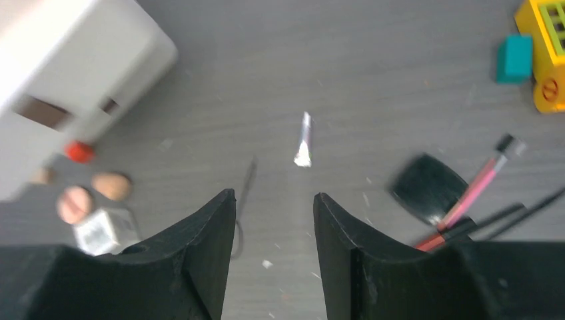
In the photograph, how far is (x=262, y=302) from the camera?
37.2 centimetres

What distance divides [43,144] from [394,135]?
403 millimetres

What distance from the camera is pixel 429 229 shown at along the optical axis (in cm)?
34.2

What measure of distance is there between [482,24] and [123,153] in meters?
0.555

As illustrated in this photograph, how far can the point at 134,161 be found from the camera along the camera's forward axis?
1.517ft

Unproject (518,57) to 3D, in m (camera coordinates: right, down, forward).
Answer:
(0.278, -0.123, 0.332)

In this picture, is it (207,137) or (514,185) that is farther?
(207,137)

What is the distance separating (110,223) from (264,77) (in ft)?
0.993

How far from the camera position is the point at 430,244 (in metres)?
0.328

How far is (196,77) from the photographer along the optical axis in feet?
1.524

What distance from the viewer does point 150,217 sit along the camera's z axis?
435mm

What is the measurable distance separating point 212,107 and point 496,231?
0.406m

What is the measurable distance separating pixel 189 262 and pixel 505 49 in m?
0.427

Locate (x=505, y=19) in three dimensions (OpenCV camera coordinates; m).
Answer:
(0.291, -0.186, 0.367)

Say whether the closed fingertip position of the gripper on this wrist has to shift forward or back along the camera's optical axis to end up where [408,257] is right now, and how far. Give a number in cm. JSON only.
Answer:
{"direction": "back", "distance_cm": 8.2}

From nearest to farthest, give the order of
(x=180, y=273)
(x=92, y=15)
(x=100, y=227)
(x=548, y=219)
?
1. (x=180, y=273)
2. (x=92, y=15)
3. (x=548, y=219)
4. (x=100, y=227)

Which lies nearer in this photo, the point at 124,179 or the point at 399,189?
the point at 399,189

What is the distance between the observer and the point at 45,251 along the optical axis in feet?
0.112

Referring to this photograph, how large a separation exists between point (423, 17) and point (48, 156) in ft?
1.632

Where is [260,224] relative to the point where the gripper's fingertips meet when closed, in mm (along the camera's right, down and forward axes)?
(-22, 65, 243)

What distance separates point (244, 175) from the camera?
0.412 m

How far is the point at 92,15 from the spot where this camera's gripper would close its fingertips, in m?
0.237

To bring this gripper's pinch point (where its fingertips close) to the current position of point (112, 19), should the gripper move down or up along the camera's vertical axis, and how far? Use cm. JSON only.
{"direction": "up", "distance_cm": 15.1}

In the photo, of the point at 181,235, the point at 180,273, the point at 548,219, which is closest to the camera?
the point at 180,273

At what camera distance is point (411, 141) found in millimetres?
366

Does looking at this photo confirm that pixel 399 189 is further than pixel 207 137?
No

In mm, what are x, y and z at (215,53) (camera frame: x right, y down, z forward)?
(-102, -178, 464)
